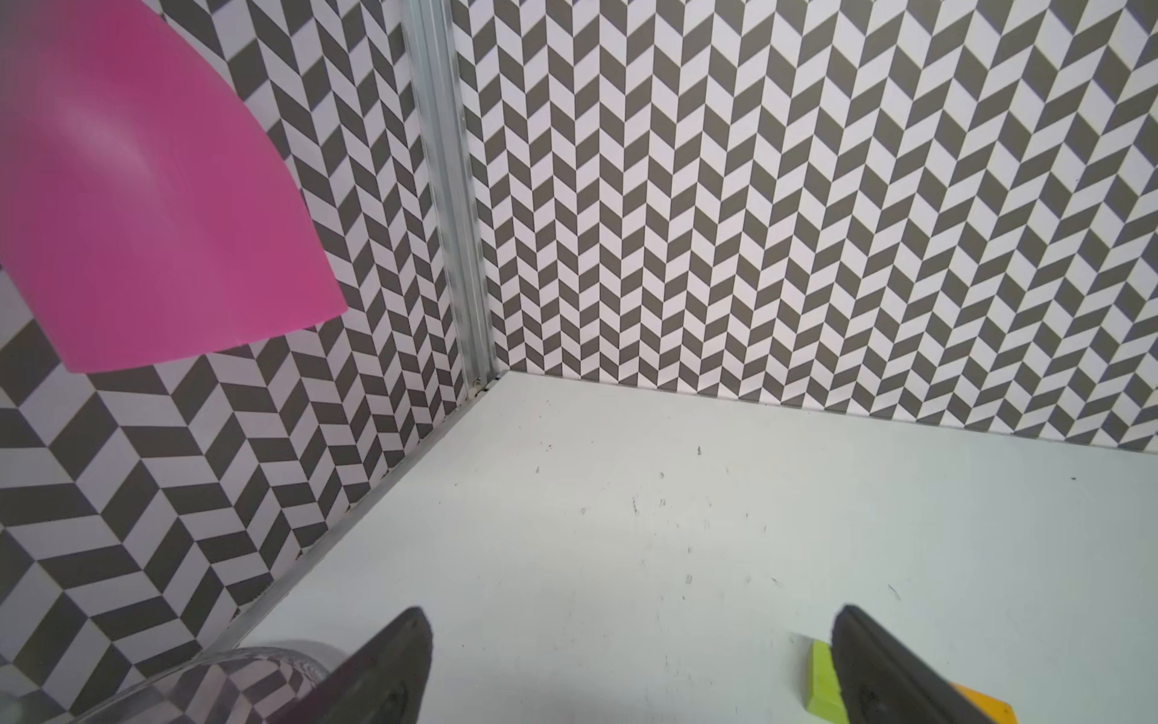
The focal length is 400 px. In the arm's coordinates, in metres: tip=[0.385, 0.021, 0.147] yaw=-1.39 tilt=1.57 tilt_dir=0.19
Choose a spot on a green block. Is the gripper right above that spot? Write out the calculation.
Green block: pixel (818, 700)
Going straight down, the gripper lands: below the picture
Error right in the picture ~ 0.107 m
Error up in the picture ~ 0.055 m
Picture right, in the arm's axes = (cos(yaw), sin(yaw)) = (cos(-1.39), sin(-1.39)) = (0.180, -0.984)
Picture up, in the arm's axes = (-sin(yaw), cos(yaw)) = (0.984, 0.180)
Move = error right * picture right + error up * picture up = 0.107 * (0.180, -0.984) + 0.055 * (0.984, 0.180) = (0.073, -0.095) m
Goal = tip + move = (0.385, 0.021) + (0.073, -0.095) = (0.458, -0.074) m
Length of the move = sqrt(0.073**2 + (-0.095)**2) = 0.120 m
Lined up (within 0.02 m)? 0.120 >= 0.02, so no
